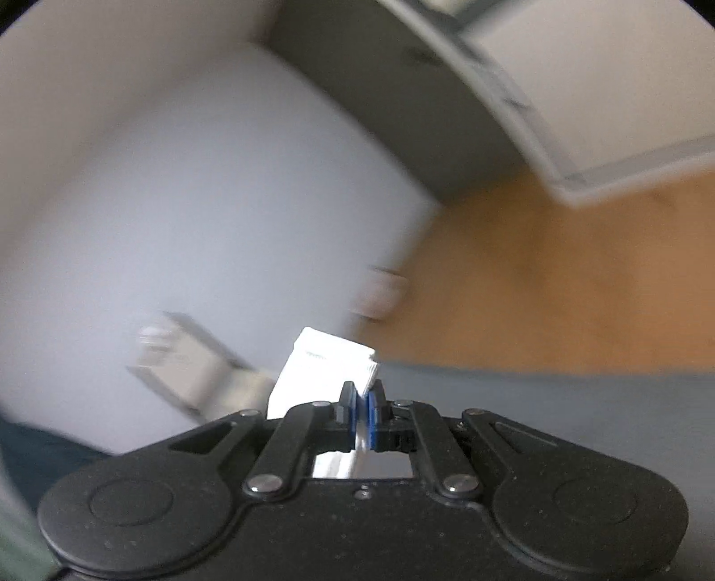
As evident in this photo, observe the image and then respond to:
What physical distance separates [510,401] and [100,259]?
6.072 feet

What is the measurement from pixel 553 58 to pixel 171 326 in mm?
2149

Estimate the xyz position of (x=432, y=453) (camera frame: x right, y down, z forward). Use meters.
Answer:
(0.015, 0.032, 0.070)

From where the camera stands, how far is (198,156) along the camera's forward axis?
1607 millimetres

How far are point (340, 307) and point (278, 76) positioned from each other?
171.4 centimetres

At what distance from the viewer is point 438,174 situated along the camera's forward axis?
2.281 m

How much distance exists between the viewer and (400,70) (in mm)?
1683

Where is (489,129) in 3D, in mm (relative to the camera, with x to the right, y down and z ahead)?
(782, -1129, 1747)

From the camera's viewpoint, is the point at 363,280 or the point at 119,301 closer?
the point at 119,301

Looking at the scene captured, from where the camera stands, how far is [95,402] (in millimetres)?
1238

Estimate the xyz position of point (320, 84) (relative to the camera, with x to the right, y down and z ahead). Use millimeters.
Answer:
(-323, -1676, 2033)

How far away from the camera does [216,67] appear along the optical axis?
1652mm

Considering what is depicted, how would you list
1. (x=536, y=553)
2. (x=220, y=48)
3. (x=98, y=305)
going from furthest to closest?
(x=220, y=48), (x=98, y=305), (x=536, y=553)

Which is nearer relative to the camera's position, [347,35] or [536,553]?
[536,553]

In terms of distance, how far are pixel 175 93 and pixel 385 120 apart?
57.38 inches

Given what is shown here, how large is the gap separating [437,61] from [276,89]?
1.095 metres

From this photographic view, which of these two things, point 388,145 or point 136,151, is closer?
point 136,151

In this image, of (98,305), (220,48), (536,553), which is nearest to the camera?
(536,553)

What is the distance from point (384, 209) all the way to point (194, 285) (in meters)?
1.359

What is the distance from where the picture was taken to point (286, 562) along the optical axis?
4.1cm

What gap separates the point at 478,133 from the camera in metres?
1.811

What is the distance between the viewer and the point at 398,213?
231.6cm

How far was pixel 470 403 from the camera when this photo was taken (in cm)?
29.8
